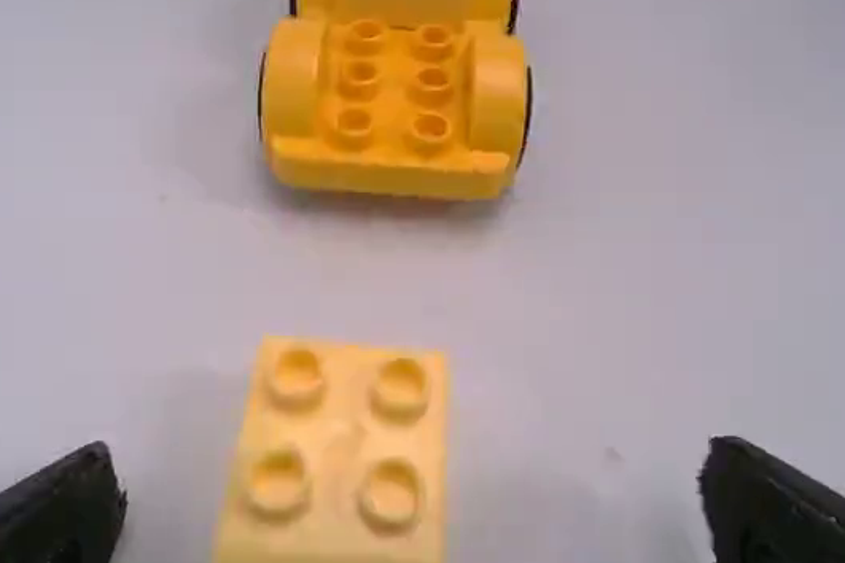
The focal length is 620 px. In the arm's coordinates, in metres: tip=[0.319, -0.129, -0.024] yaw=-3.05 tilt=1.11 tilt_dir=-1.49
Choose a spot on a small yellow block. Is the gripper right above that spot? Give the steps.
Small yellow block: pixel (330, 536)
Going straight down, the gripper lands at: (413, 474)
Offset right in the image ≈ -0.011 m
Offset up in the image ≈ -0.010 m
Image right, in the arm's axes = (cos(yaw), sin(yaw)) = (cos(-3.05), sin(-3.05)) = (-0.996, -0.091)
Image up, in the arm's axes = (-sin(yaw), cos(yaw)) = (0.091, -0.996)
Move = offset right × image right + offset up × image up = -0.011 × (-0.996, -0.091) + (-0.010) × (0.091, -0.996) = (0.010, 0.011) m
Goal = tip + move = (0.319, -0.129) + (0.010, 0.011) = (0.329, -0.118) m
Distance to move = √(0.010² + 0.011²) = 0.015 m
Lined up (within 0.02 m)? 0.015 < 0.02, so yes
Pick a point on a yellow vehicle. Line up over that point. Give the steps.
Yellow vehicle: pixel (393, 77)
Going straight down, the gripper lands at: (413, 474)
Offset right in the image ≈ -0.003 m
Offset up in the image ≈ 0.087 m
Image right, in the arm's axes = (cos(yaw), sin(yaw)) = (cos(-3.05), sin(-3.05)) = (-0.996, -0.091)
Image up, in the arm's axes = (-sin(yaw), cos(yaw)) = (0.091, -0.996)
Move = offset right × image right + offset up × image up = -0.003 × (-0.996, -0.091) + 0.087 × (0.091, -0.996) = (0.011, -0.086) m
Goal = tip + move = (0.319, -0.129) + (0.011, -0.086) = (0.330, -0.215) m
Distance to move = √(0.011² + (-0.086)²) = 0.087 m
Lined up to begin with (within 0.02 m)? 0.087 ≥ 0.02, so no
